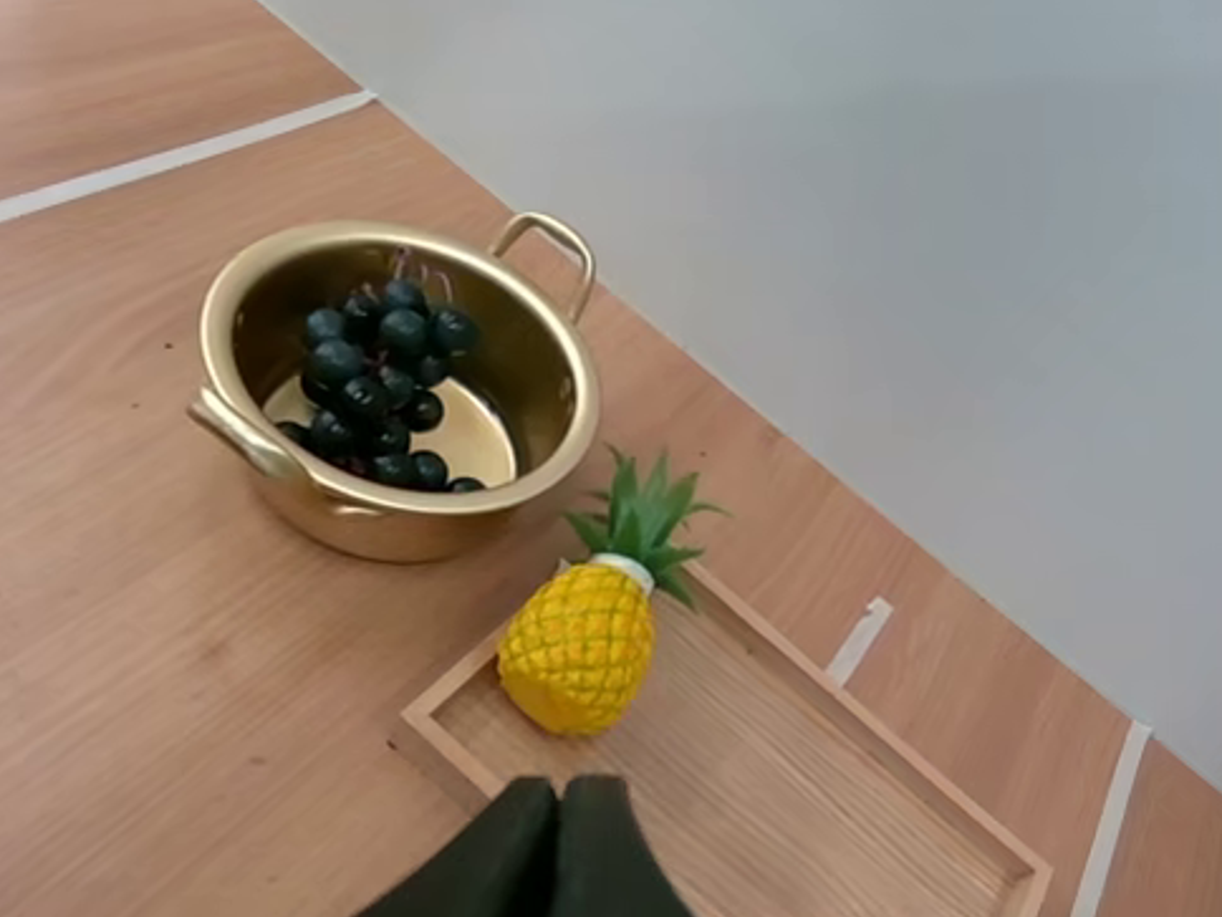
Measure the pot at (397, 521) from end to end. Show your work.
Real span ~ 15.9 cm
Edges: (388, 226), (401, 564)
Span in pixels = sqrt((401 - 388)**2 + (564 - 226)**2) = 338 px
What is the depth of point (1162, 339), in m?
0.447
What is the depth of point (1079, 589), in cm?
54.1
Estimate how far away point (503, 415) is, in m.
0.497
